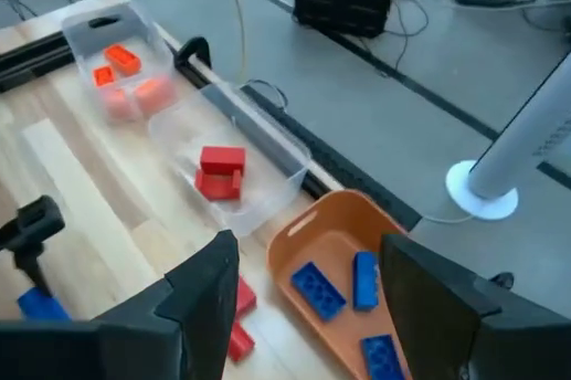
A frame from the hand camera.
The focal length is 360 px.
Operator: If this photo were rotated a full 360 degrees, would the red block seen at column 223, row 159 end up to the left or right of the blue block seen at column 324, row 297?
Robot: left
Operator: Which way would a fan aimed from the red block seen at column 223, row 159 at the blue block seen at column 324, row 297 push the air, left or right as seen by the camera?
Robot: right
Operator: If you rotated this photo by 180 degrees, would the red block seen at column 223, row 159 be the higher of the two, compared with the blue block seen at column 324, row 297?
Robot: no
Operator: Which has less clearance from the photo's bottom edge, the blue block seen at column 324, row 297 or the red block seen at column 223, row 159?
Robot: the blue block
